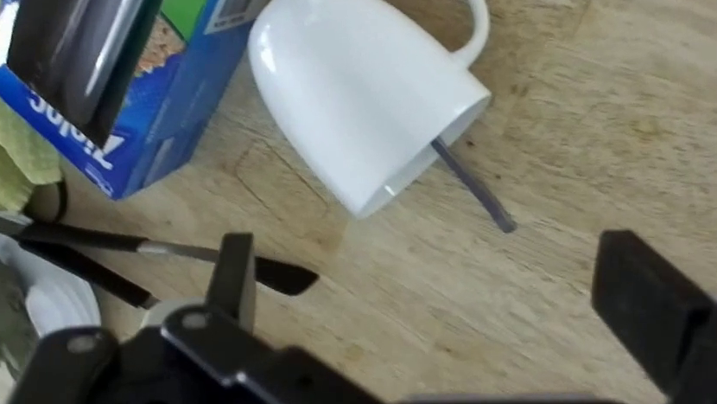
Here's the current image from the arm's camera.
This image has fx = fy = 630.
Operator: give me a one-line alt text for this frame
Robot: A white mug lies on its side on a wooden surface near a Ziploc box, with open black gripper fingers in the foreground.
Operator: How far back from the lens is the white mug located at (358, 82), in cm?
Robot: 30.4
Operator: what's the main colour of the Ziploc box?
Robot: Blue
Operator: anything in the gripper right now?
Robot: No, nothing held
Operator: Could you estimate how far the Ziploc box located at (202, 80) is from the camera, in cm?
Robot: 38.8
